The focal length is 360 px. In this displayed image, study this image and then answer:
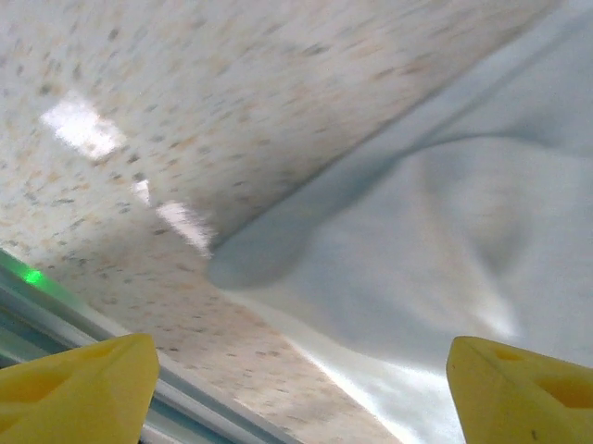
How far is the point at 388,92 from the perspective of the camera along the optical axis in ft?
0.432

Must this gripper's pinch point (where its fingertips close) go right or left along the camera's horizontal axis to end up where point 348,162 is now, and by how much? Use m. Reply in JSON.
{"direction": "right", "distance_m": 0.019}

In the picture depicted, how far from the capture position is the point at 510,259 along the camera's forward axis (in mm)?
176

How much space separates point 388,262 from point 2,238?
156mm

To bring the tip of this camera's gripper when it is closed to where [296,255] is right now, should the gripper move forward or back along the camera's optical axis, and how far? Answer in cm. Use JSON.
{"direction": "forward", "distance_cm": 6.3}

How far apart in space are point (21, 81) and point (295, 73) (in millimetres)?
87

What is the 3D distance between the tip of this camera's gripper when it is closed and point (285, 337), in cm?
8.6

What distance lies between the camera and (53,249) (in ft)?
0.454

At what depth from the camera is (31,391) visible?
7.1 centimetres

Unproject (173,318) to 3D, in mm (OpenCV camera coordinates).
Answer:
(-55, 44, 161)

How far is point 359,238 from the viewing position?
0.157 meters

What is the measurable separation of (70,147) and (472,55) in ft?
0.480

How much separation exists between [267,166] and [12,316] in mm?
124

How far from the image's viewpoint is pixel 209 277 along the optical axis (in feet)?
0.506

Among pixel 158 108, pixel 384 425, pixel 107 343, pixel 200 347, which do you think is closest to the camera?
pixel 107 343

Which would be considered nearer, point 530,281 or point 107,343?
point 107,343

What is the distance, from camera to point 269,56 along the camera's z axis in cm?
12.1

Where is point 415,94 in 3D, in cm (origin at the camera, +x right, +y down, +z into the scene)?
(4.4, -4.7, 13.3)

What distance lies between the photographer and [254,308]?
0.543 ft

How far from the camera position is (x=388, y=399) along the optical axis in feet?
0.690

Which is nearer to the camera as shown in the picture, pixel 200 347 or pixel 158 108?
pixel 158 108

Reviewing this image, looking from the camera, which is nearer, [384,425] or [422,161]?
[422,161]

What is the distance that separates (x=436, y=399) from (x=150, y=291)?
17.9cm

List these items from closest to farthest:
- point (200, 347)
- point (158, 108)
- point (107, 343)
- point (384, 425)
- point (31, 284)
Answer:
point (107, 343), point (158, 108), point (31, 284), point (200, 347), point (384, 425)

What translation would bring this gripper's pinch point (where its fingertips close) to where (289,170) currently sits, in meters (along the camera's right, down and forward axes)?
(-0.004, -0.054, 0.046)

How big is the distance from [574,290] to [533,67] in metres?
0.128

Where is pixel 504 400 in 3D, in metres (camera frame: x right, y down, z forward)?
(0.040, 0.035, 0.069)
